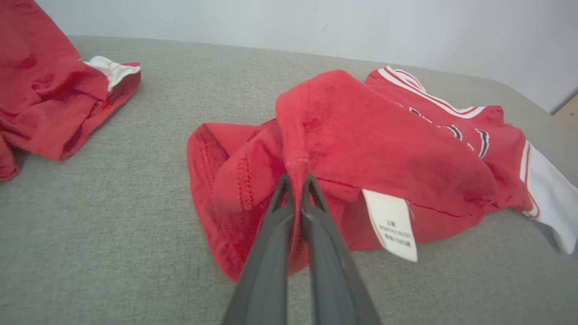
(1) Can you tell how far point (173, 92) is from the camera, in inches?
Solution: 8.6 inches
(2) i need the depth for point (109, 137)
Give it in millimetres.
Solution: 168 millimetres
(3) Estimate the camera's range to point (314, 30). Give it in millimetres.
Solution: 527 millimetres
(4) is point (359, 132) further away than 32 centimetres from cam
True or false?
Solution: false
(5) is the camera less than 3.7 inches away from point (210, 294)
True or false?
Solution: false
